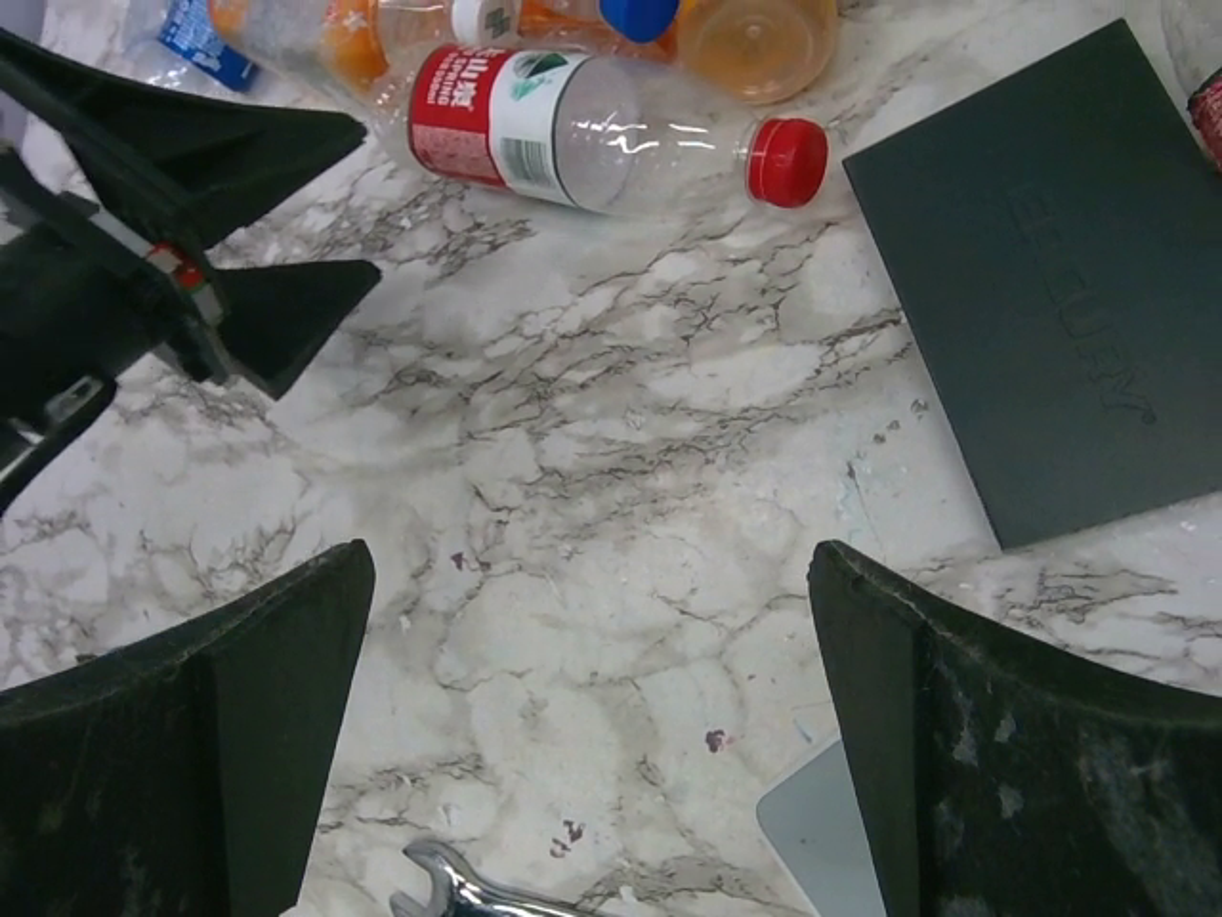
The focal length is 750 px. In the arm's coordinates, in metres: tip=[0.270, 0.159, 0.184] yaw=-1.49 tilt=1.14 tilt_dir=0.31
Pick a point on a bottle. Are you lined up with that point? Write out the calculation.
Bottle: at (608, 134)
Spot straight below the gripper: (800, 593)
Error right in the picture ≈ -0.064 m
Error up in the picture ≈ 0.206 m
Picture right, in the arm's axes = (cos(yaw), sin(yaw)) = (cos(-1.49), sin(-1.49)) = (0.081, -0.997)
Picture up, in the arm's axes = (-sin(yaw), cos(yaw)) = (0.997, 0.081)
Move = error right · picture right + error up · picture up = -0.064 · (0.081, -0.997) + 0.206 · (0.997, 0.081) = (0.200, 0.080) m
Goal = tip + move = (0.270, 0.159) + (0.200, 0.080) = (0.470, 0.239) m
Length of the move = √(0.200² + 0.080²) = 0.215 m
Lined up (within 0.02 m)? 0.215 ≥ 0.02, so no
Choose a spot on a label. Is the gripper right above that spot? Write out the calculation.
Label: at (482, 119)
Spot straight below the gripper: (800, 593)
Error right in the picture ≈ -0.110 m
Error up in the picture ≈ 0.208 m
Picture right, in the arm's axes = (cos(yaw), sin(yaw)) = (cos(-1.49), sin(-1.49)) = (0.081, -0.997)
Picture up, in the arm's axes = (-sin(yaw), cos(yaw)) = (0.997, 0.081)
Move = error right · picture right + error up · picture up = -0.110 · (0.081, -0.997) + 0.208 · (0.997, 0.081) = (0.198, 0.127) m
Goal = tip + move = (0.270, 0.159) + (0.198, 0.127) = (0.468, 0.286) m
Length of the move = √(0.198² + 0.127²) = 0.235 m
Lined up (within 0.02 m)? 0.235 ≥ 0.02, so no
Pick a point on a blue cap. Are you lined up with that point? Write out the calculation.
Blue cap: at (646, 29)
Spot straight below the gripper: (800, 593)
Error right in the picture ≈ -0.033 m
Error up in the picture ≈ 0.229 m
Picture right, in the arm's axes = (cos(yaw), sin(yaw)) = (cos(-1.49), sin(-1.49)) = (0.081, -0.997)
Picture up, in the arm's axes = (-sin(yaw), cos(yaw)) = (0.997, 0.081)
Move = error right · picture right + error up · picture up = -0.033 · (0.081, -0.997) + 0.229 · (0.997, 0.081) = (0.226, 0.051) m
Goal = tip + move = (0.270, 0.159) + (0.226, 0.051) = (0.496, 0.210) m
Length of the move = √(0.226² + 0.051²) = 0.232 m
Lined up (within 0.02 m)? 0.232 ≥ 0.02, so no
